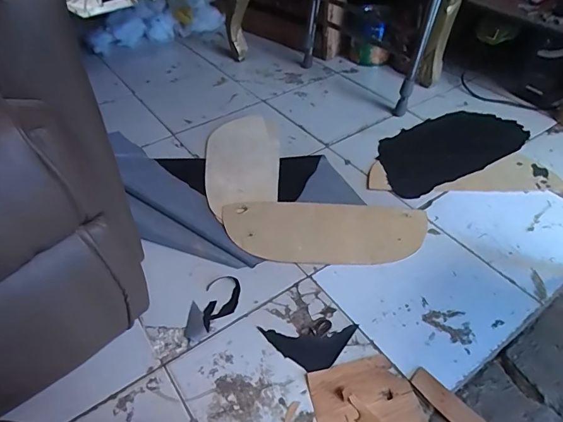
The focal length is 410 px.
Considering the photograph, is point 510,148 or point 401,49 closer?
point 510,148

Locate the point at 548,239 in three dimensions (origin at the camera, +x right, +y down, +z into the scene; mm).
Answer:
(538, 57, 818)

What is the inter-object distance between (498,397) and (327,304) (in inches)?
11.61

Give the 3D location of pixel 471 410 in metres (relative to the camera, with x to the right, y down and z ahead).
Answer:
(0.282, 0.297, 0.604)

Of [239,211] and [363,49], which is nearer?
[239,211]

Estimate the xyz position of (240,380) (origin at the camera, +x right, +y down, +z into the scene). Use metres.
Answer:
(-0.064, 0.265, 0.633)

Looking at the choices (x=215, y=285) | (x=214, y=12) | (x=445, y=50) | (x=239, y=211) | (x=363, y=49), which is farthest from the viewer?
(x=214, y=12)

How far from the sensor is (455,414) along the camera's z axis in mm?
596

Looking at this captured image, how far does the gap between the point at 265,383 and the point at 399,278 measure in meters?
0.311

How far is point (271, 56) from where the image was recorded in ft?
4.714

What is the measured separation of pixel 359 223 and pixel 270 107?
20.86 inches

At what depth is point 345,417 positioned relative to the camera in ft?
1.947

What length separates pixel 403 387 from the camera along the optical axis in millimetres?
622

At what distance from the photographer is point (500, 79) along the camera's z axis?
1.221m

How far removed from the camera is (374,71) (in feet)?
4.510

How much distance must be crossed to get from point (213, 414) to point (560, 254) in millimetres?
705

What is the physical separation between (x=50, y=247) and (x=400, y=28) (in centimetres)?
118.3

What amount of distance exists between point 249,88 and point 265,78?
0.222 feet

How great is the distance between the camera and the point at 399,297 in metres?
0.729

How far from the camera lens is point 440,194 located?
0.917m

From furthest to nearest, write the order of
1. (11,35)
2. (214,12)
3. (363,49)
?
(214,12)
(363,49)
(11,35)

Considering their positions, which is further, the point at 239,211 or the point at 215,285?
the point at 239,211

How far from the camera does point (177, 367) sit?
0.645 m
